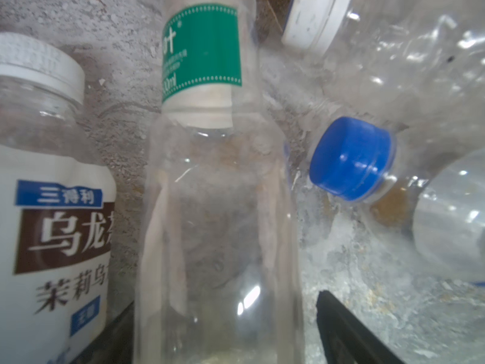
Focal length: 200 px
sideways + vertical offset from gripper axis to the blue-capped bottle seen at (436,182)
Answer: right by 7.7 centimeters, up by 5.5 centimeters
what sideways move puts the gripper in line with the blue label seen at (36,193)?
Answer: left by 6.1 centimeters
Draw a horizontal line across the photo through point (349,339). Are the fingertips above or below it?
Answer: above
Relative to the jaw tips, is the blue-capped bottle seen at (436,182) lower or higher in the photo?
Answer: higher
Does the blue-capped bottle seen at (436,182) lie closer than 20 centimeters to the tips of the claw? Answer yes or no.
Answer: yes
